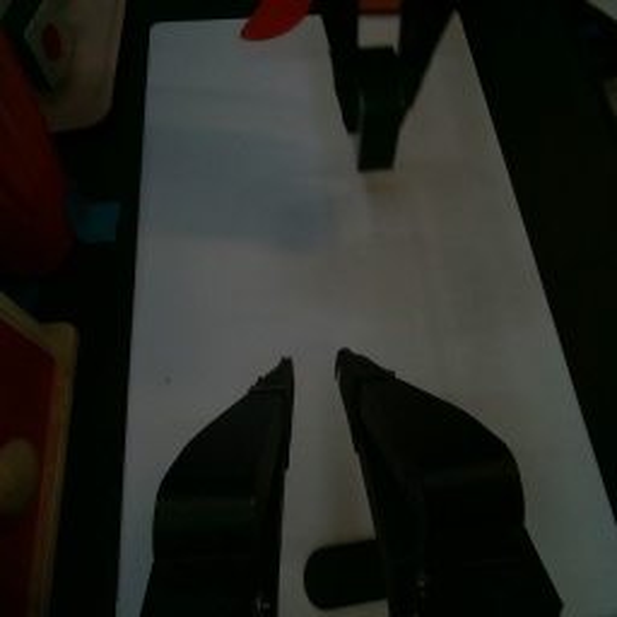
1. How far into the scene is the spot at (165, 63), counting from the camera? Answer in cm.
27.0
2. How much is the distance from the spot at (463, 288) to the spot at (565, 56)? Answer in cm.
18.3
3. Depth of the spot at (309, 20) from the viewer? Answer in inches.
11.3
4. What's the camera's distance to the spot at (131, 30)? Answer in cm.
28.0
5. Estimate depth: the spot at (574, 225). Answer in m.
0.243
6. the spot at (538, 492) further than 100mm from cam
Yes
